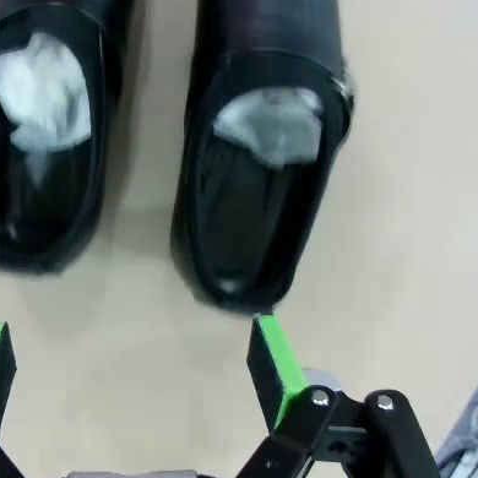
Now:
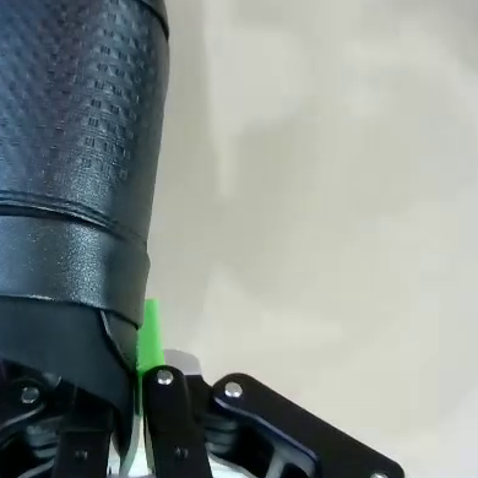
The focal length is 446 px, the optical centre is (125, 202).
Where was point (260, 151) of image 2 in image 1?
out of view
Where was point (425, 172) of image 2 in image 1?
[70, 315]
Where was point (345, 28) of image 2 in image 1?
hidden
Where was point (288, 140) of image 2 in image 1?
out of view
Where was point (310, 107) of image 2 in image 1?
out of view
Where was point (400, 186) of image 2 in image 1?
[50, 323]
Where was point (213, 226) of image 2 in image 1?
out of view
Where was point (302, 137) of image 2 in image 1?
out of view
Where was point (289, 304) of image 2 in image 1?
out of view
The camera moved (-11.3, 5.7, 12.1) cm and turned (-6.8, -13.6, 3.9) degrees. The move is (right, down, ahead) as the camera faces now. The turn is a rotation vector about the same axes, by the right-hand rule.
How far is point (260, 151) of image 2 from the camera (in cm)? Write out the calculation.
Same point in image 1: out of view, so can't triangulate
Depth ≈ 21.0 cm
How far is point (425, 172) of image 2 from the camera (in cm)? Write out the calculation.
Same point in image 1: (70, 315)
Lens distortion: too large to triangulate
Depth ≈ 19.0 cm
